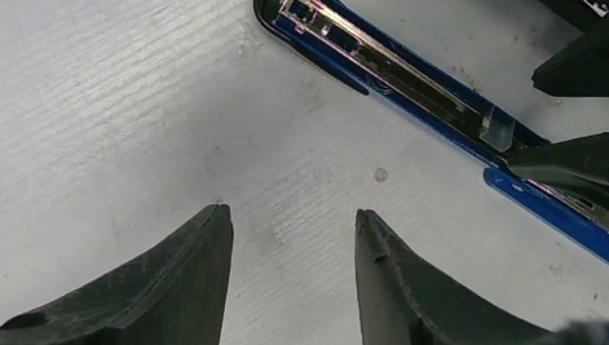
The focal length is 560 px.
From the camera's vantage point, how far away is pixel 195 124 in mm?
250

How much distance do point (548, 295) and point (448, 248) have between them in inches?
2.52

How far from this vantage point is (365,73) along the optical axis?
0.762 feet

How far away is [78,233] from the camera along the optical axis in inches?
9.84

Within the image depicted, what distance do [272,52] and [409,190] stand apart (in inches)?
3.65

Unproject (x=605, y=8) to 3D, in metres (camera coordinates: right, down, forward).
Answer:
(0.134, -0.073, 0.243)

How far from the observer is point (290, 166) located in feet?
0.851

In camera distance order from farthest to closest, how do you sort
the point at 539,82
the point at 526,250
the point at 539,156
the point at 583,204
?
the point at 526,250
the point at 583,204
the point at 539,82
the point at 539,156

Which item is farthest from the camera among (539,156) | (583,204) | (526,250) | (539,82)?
(526,250)

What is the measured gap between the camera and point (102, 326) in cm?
7.1

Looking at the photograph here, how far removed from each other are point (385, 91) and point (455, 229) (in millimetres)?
86

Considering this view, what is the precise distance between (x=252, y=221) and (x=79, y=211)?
77mm

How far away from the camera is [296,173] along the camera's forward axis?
0.855 feet

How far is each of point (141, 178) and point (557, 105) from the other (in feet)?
0.666

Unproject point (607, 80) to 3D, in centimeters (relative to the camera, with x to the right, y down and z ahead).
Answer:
(11.8, -3.6, 21.4)

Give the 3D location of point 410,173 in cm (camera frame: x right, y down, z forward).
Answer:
(5.1, 0.0, 26.9)

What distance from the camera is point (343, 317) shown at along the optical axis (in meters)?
0.277

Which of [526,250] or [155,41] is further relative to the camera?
[526,250]

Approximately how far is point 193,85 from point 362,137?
81mm

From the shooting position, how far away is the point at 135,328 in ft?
0.235

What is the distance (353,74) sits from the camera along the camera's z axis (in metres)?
0.232

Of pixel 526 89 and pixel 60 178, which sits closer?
pixel 60 178

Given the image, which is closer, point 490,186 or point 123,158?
point 123,158
